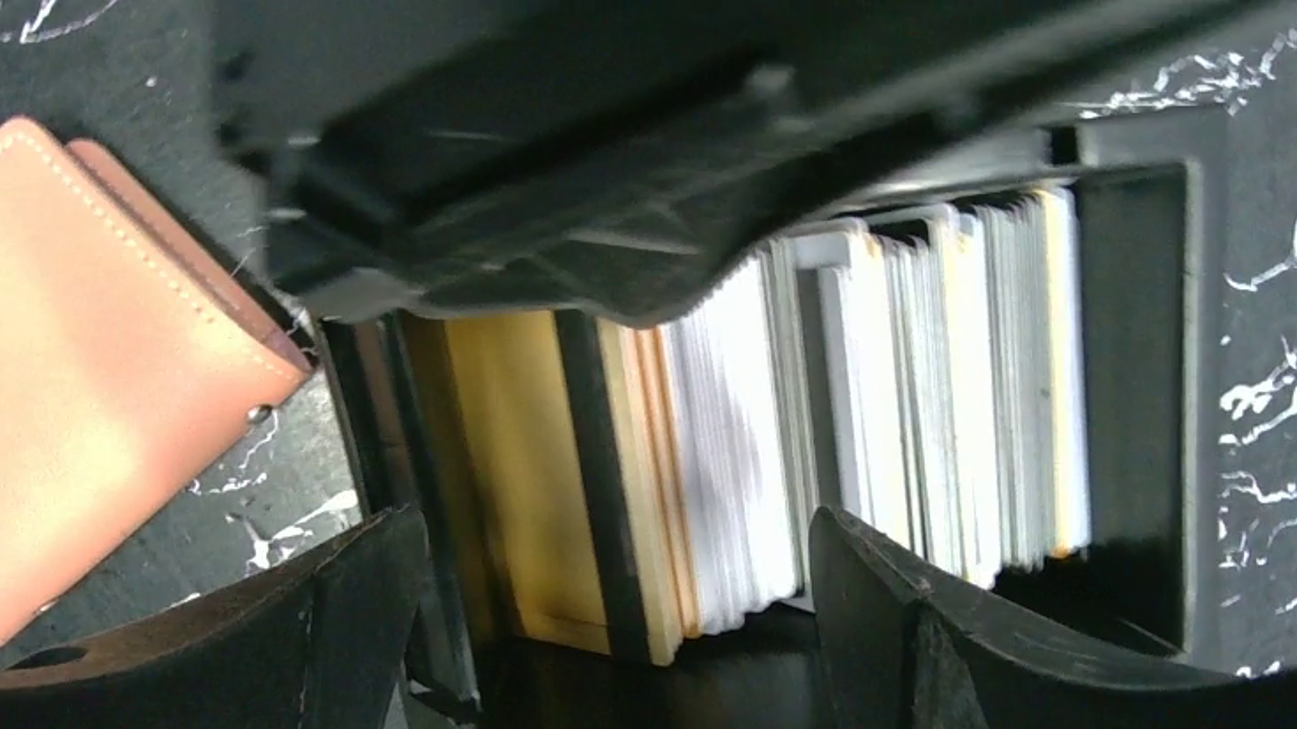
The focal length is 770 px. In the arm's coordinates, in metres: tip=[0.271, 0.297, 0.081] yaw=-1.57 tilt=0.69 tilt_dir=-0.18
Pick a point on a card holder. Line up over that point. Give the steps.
Card holder: pixel (103, 353)
Going straight down, the gripper lands at: (600, 489)
Gap right in the image ≈ -0.111 m
Gap up in the image ≈ 0.031 m
Image right, in the arm's axes = (cos(yaw), sin(yaw)) = (cos(-1.57), sin(-1.57)) = (0.001, -1.000)
Image up, in the arm's axes = (-sin(yaw), cos(yaw)) = (1.000, 0.001)
Move = gap right * image right + gap up * image up = -0.111 * (0.001, -1.000) + 0.031 * (1.000, 0.001) = (0.031, 0.111) m
Target = tip + move = (0.271, 0.297) + (0.031, 0.111) = (0.302, 0.408) m
Length of the move = sqrt(0.031^2 + 0.111^2) = 0.115 m
Already lined up (within 0.02 m)? 0.115 >= 0.02, so no
